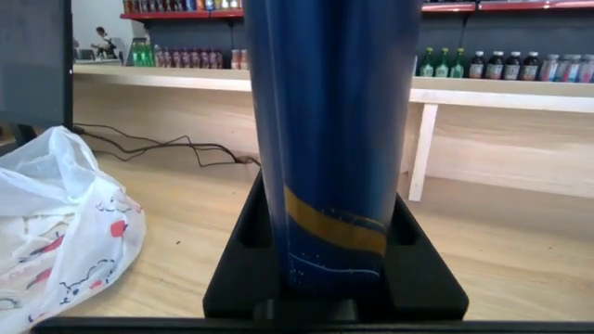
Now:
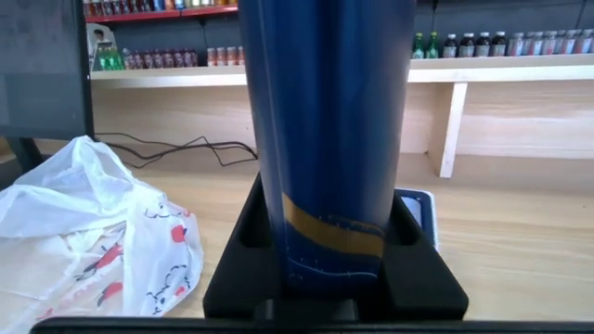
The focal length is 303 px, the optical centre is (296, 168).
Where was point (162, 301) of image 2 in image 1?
[75, 292]
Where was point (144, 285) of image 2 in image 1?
[63, 274]
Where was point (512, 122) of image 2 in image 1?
[497, 149]
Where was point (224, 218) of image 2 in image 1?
[177, 218]
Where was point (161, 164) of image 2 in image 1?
[143, 159]
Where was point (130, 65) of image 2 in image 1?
[159, 61]
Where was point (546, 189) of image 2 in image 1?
[517, 226]
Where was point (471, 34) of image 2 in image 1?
[501, 53]
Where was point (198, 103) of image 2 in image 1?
[187, 103]
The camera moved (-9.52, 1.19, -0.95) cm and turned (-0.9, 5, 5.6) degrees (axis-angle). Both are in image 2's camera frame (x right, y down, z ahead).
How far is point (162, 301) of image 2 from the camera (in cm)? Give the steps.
Match in image 1: (75, 292)
Lens distortion: small
With the camera's turn undone = (75, 292) rotated by (0.9, -5, -5.6) degrees = (48, 318)
Shift in x = 48 - 162 = -114 px
Pixels from centre = 48 - 296 = -248 px
Depth = (focal length · move right - pixels from centre · move ahead) / shift = (303 · (-9.52) - (-248) · (-0.95)) / (-114) = (-2884.56 - 235.6) / (-114) = -3120.16 / (-114) = 27.4 cm
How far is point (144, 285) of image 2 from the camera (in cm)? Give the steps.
Match in image 1: (63, 274)
Lens distortion: small
With the camera's turn undone = (63, 274) rotated by (0.9, -5, -5.6) degrees = (32, 301)
Shift in x = 32 - 144 = -112 px
Pixels from centre = 32 - 296 = -264 px
Depth = (focal length · move right - pixels from centre · move ahead) / shift = (303 · (-9.52) - (-264) · (-0.95)) / (-112) = (-2884.56 - 250.8) / (-112) = -3135.36 / (-112) = 28.0 cm
